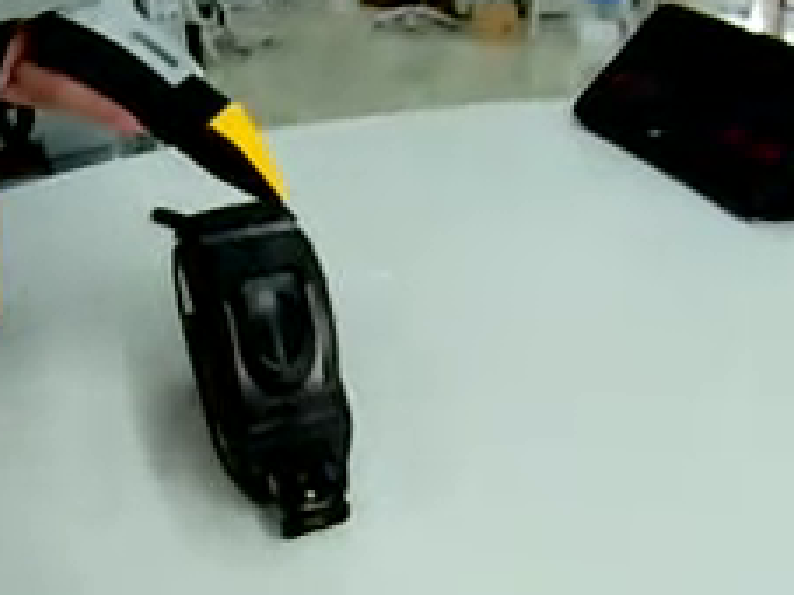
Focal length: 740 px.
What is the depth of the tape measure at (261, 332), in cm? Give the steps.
Physical size ~ 10.9 cm
Endpoints: (231, 207), (309, 531)
Size in the image = sqrt((309 - 231)**2 + (531 - 207)**2) = 333 px
Depth = focal length * physical size / size in the image = 740 * 10.9 / 333 = 24.2 cm
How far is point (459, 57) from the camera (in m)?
3.582
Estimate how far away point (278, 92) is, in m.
3.166
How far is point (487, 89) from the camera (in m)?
3.113
